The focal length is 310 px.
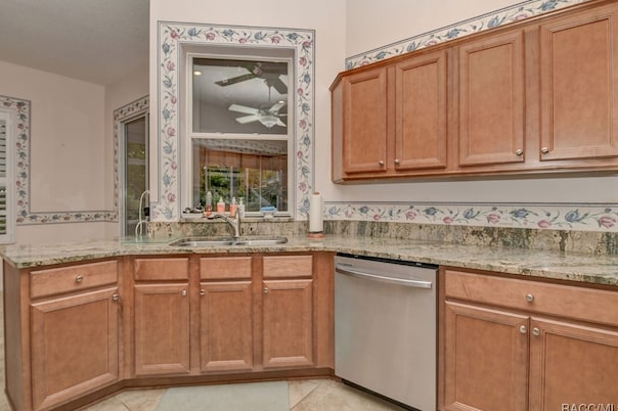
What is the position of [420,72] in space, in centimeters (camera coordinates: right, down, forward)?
(70, -84, 194)

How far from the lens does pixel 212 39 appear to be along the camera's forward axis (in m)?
2.51

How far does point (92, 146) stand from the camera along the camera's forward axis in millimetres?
4401

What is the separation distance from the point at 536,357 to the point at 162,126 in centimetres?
271

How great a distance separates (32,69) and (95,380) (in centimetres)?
417

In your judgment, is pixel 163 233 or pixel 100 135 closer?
pixel 163 233

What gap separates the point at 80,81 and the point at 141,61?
1.16 meters

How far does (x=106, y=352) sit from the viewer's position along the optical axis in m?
1.78

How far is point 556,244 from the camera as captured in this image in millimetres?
1752

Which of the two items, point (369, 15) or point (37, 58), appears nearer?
point (369, 15)

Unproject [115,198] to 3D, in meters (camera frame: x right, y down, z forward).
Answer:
(-2.70, -0.09, 4.36)

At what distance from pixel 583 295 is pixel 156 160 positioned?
2.68 metres

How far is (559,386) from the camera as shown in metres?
1.30

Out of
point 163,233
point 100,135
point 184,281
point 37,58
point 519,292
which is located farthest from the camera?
point 100,135

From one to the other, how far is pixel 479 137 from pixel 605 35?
0.66m

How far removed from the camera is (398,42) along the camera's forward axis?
2.35 meters

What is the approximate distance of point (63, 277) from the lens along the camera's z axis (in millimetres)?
1618

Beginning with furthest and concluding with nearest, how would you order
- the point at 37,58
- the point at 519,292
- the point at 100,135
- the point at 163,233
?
the point at 100,135
the point at 37,58
the point at 163,233
the point at 519,292

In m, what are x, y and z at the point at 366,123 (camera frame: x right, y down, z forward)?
(0.40, -0.57, 2.16)

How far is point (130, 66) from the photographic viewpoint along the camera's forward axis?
3.97m

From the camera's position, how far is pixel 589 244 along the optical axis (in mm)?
1664

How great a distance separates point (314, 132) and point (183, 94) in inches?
44.1

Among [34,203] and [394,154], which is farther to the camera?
[34,203]
